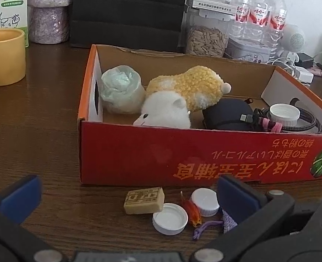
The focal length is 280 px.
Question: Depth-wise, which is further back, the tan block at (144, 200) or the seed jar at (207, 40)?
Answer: seed jar

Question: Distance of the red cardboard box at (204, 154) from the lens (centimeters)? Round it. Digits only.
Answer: 25

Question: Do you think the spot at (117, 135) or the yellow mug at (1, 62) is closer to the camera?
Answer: spot at (117, 135)

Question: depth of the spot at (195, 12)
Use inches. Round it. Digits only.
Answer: 23

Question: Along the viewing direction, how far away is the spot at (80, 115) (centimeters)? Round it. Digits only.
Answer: 22

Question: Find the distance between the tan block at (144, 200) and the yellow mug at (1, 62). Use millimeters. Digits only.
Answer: 313

